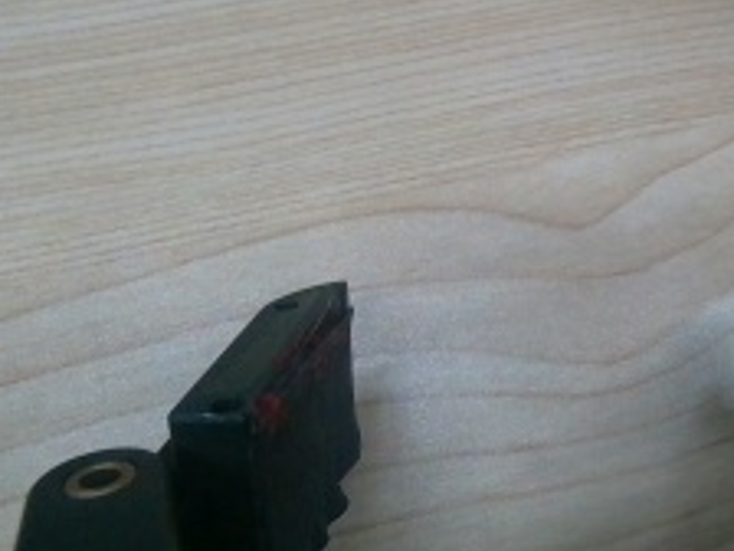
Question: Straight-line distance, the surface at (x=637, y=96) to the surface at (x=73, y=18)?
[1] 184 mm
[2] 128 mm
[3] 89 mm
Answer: [2] 128 mm

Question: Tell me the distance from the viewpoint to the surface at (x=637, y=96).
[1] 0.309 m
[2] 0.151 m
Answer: [2] 0.151 m

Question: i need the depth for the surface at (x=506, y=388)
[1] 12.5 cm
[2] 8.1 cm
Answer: [1] 12.5 cm

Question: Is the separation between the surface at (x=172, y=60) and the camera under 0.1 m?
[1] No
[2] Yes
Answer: [1] No

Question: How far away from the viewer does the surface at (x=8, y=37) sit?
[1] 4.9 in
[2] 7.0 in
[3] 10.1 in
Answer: [2] 7.0 in

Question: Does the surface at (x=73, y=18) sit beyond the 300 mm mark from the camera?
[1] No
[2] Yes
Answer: [1] No

